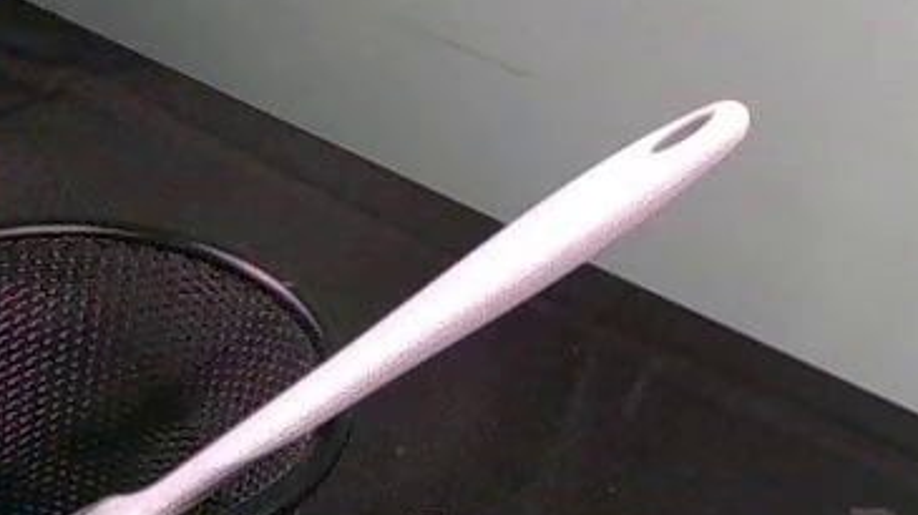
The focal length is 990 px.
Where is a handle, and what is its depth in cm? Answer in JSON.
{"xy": [622, 192], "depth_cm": 15.6}
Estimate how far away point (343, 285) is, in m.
0.377
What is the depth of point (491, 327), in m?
0.383
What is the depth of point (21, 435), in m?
0.216
